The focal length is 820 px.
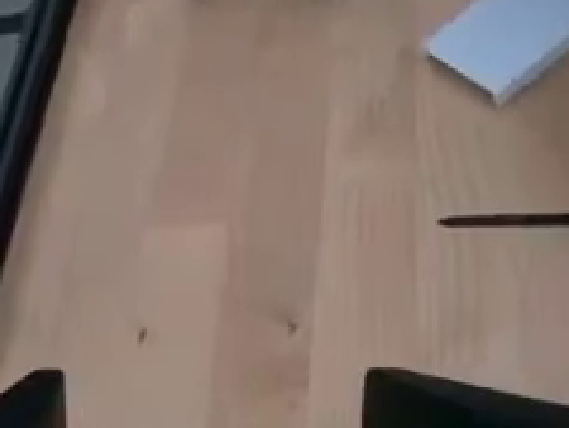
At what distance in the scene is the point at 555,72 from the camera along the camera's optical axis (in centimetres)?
39.5

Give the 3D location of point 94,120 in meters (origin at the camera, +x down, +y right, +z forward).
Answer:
(-0.053, -0.108, 0.459)

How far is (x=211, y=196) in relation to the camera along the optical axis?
16.04 inches

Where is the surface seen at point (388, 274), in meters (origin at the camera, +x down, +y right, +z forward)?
(0.026, 0.043, 0.360)

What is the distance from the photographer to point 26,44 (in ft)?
1.598

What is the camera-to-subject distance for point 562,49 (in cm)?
39.6

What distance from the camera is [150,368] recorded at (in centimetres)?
36.4

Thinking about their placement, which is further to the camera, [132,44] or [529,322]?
[132,44]

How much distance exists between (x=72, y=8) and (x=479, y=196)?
0.288 metres

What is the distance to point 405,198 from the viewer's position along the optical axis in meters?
0.378

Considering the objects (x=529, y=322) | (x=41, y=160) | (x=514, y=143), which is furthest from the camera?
(x=41, y=160)

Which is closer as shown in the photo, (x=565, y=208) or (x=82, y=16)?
(x=565, y=208)

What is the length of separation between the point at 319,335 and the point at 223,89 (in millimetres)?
157

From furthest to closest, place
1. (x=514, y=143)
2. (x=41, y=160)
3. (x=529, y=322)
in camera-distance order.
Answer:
(x=41, y=160), (x=514, y=143), (x=529, y=322)

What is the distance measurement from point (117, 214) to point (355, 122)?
0.127 metres

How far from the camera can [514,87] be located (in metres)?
0.393

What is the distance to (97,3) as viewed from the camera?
51.5 cm

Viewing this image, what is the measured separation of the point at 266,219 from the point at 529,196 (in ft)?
0.374

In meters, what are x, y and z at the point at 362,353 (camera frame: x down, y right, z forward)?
(0.057, 0.031, 0.344)

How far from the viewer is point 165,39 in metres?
0.479

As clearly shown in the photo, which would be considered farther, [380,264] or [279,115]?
[279,115]

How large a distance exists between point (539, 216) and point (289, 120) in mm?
129

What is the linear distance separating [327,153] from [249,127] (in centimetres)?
4.6
